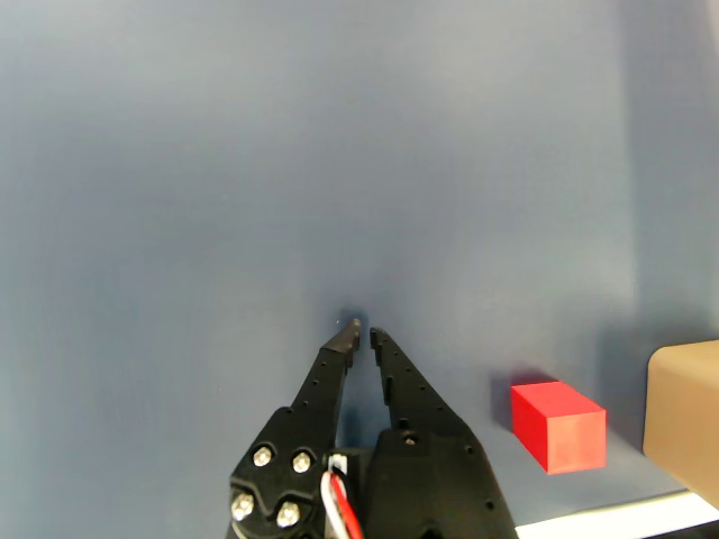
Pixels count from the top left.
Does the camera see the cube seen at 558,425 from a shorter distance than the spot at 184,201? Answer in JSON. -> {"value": true}
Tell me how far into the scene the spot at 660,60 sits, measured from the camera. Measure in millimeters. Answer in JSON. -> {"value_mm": 148}
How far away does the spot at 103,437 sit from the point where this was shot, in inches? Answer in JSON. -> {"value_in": 6.3}
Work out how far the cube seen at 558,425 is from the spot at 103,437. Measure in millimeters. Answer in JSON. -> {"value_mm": 247}
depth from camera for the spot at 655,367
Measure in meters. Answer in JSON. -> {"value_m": 0.153}
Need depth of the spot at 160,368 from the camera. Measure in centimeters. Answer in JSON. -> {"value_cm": 15.9}
